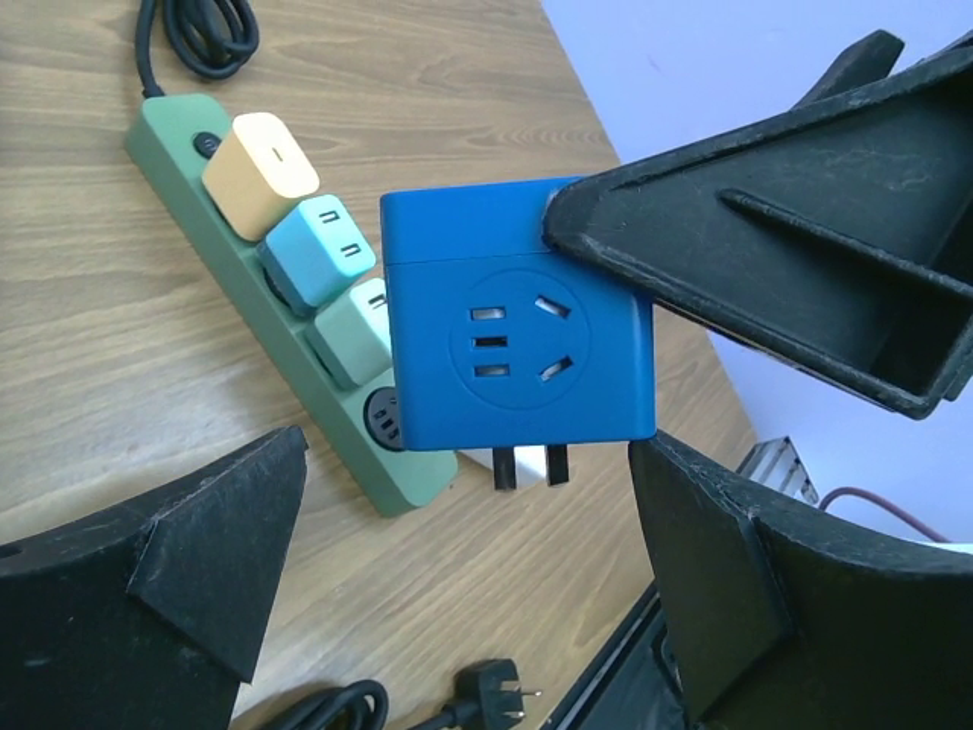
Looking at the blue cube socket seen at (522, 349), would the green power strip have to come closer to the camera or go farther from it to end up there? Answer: closer
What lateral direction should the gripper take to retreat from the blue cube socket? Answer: left
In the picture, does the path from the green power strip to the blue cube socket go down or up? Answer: up
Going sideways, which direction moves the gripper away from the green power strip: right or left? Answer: right
